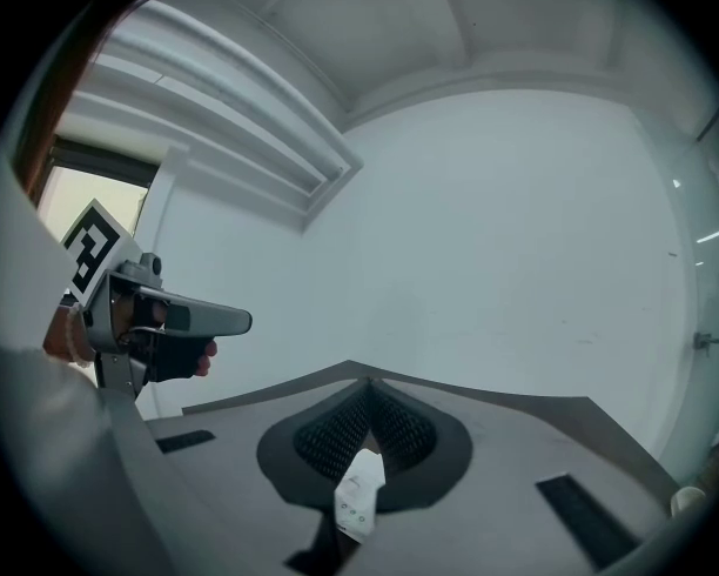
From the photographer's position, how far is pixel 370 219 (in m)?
1.025

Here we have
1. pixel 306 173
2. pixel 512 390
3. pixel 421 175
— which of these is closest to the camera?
pixel 512 390

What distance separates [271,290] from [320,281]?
34.6 cm

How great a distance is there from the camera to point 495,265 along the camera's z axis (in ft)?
2.122

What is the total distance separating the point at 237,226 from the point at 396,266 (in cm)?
98.5

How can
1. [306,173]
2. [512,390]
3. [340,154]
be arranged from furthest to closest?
[306,173], [340,154], [512,390]

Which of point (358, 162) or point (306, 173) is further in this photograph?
point (306, 173)

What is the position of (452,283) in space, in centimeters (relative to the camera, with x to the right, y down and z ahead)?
(42.0, -2.0, 74.2)

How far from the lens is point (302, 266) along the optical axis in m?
1.312

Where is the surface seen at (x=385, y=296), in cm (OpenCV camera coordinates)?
(13.8, 4.6, 91.7)

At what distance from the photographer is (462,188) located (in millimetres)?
746

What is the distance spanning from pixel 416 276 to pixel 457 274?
0.194 m

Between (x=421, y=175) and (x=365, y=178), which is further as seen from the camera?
(x=365, y=178)

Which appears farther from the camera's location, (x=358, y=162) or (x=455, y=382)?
(x=358, y=162)

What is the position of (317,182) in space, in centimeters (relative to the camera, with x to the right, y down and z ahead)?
(-34.9, -86.8, 133.7)

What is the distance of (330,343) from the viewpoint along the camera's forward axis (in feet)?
3.548

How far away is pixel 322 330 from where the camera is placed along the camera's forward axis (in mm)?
1130

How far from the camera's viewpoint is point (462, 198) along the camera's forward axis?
0.744 meters

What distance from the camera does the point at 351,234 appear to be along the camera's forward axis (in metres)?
1.086

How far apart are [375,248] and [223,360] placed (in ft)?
3.686

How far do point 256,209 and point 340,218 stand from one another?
0.566 metres

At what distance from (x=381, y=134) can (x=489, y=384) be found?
166.1 centimetres

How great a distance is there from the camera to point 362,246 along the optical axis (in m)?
1.034
